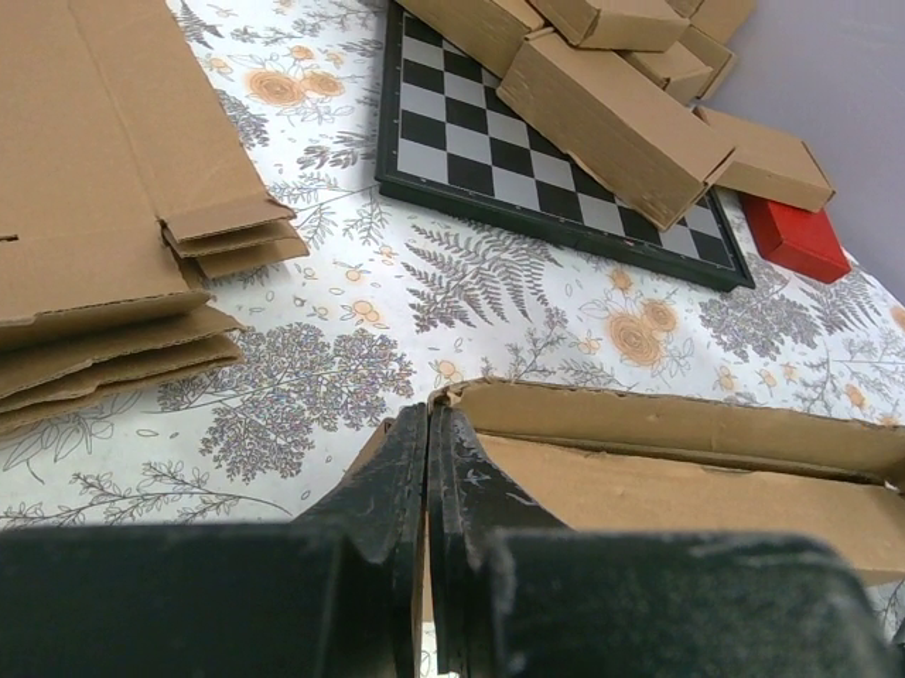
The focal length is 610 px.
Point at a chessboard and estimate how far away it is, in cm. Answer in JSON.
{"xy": [470, 163], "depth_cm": 43.9}
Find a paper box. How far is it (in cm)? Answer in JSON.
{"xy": [673, 69], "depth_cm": 54.8}
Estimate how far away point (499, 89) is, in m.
0.496
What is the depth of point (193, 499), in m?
0.260
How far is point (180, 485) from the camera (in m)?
0.261
